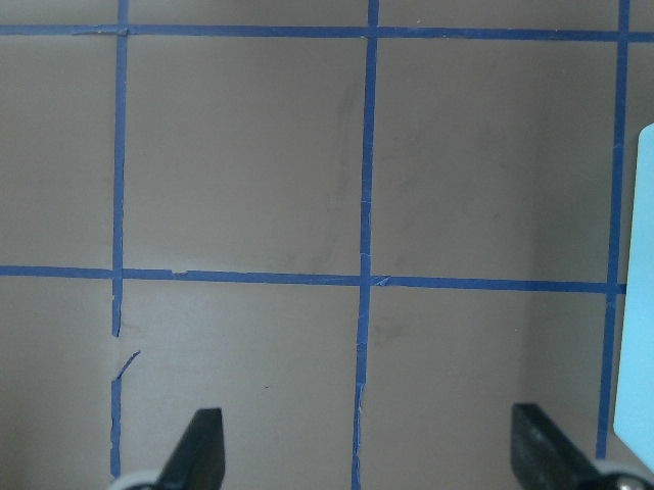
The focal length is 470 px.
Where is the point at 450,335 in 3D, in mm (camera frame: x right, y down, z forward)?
(115, 92, 464)

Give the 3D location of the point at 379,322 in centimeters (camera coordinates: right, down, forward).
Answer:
(4.6, 7.9, 46.5)

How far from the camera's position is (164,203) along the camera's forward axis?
0.465 m

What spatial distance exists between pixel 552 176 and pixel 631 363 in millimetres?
193

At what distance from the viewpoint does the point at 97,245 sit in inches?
18.47

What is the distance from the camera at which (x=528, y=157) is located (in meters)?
0.453

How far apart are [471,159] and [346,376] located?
244mm

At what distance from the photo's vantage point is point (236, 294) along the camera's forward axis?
0.468m

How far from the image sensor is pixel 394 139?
456 mm

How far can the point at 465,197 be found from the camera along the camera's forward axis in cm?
45.7

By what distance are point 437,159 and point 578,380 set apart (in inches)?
10.12

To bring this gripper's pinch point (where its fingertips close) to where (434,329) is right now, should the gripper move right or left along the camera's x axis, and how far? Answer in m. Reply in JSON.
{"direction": "right", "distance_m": 0.089}

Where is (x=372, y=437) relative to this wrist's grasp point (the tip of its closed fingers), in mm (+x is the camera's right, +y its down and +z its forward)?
(28, 135, 311)

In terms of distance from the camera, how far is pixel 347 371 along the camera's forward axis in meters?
0.468

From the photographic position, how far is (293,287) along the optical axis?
466 mm

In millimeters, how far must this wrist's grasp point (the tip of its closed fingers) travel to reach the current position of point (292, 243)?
314

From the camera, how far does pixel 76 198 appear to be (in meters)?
0.467

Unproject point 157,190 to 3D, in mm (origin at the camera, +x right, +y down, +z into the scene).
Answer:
(-173, -51, 465)

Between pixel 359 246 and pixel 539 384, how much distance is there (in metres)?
0.223

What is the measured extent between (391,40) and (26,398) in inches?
20.15

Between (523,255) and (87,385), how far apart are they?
45.3cm

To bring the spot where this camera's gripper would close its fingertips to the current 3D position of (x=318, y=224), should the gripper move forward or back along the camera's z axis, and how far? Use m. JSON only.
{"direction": "forward", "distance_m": 0.303}
